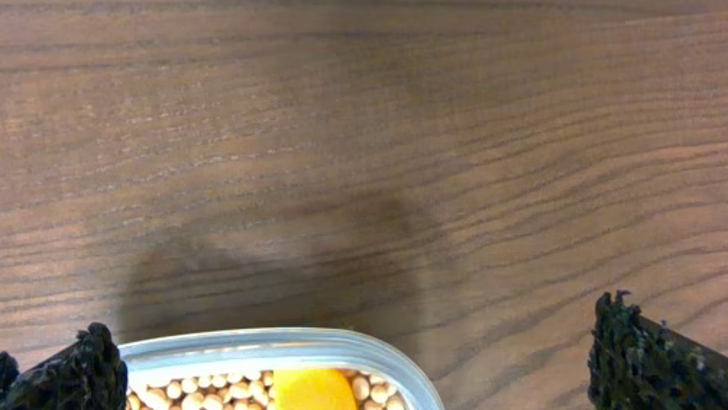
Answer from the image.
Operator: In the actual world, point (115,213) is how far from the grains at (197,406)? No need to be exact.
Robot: 4 inches.
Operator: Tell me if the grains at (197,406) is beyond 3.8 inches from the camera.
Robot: Yep.
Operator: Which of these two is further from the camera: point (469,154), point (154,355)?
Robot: Point (469,154).
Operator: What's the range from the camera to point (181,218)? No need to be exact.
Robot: 9 inches.
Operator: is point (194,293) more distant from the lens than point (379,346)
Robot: Yep.
